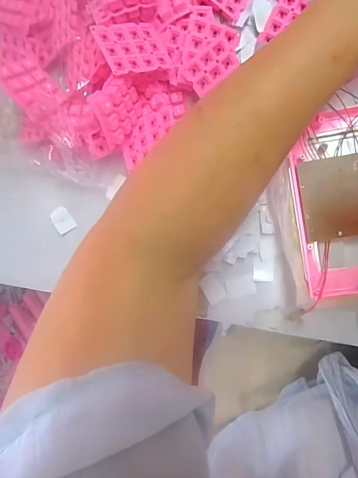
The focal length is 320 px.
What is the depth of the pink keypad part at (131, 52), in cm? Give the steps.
Endpoints: (90, 27), (172, 66)
Real span ~ 8.2 cm
Apparent span = sqrt((172 - 90)**2 + (66 - 27)**2) = 91 px
Depth = focal length * real span / apparent span = 320 * 8.2 / 91 = 28.8 cm
